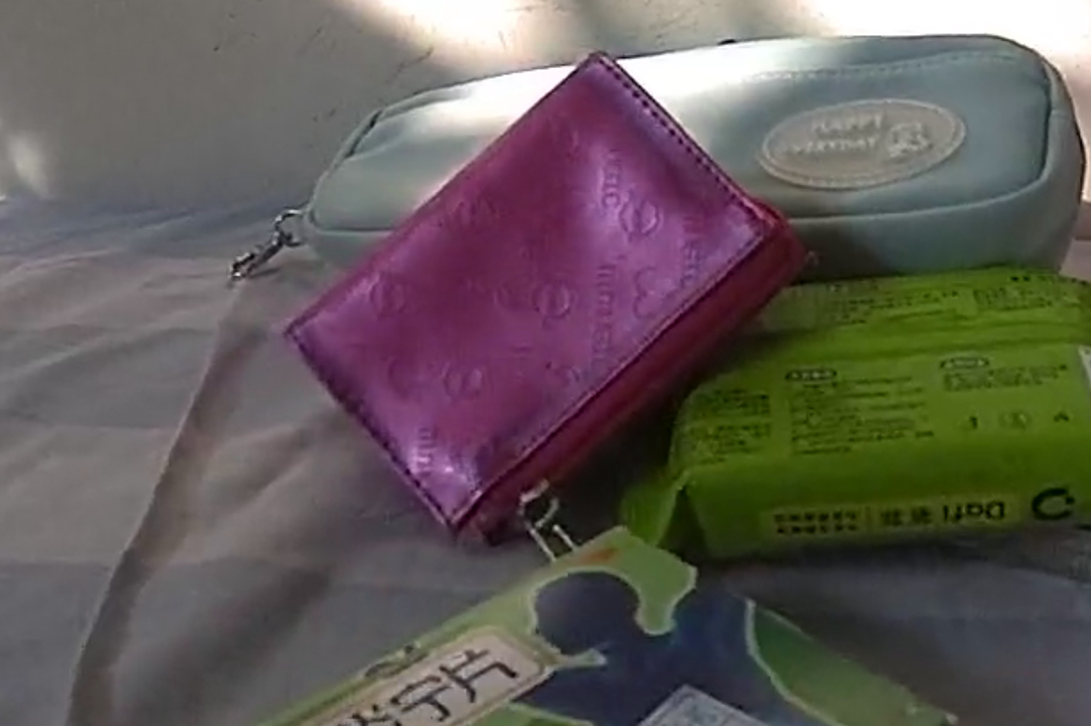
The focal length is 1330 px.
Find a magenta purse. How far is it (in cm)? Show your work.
Position in the image: (588, 260)
Endpoints: (381, 447), (707, 155)
Apparent span = √((707 − 381)² + (447 − 155)²) = 438 px
Actual span ≈ 9.7 cm
Distance = focal length × actual span ÷ apparent span = 1330 × 9.7 ÷ 438 = 29.5 cm
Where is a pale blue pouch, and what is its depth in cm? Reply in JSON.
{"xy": [913, 157], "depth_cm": 33.5}
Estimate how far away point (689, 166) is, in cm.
28.8
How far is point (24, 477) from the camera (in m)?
0.308
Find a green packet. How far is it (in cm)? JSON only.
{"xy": [913, 406], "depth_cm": 27.8}
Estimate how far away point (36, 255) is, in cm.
43.1
